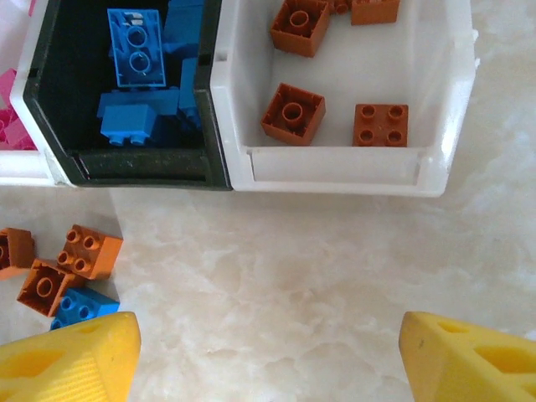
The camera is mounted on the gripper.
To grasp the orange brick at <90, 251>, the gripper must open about 3.7 centimetres.
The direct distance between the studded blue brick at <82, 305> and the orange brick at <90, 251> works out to 3.6 centimetres.
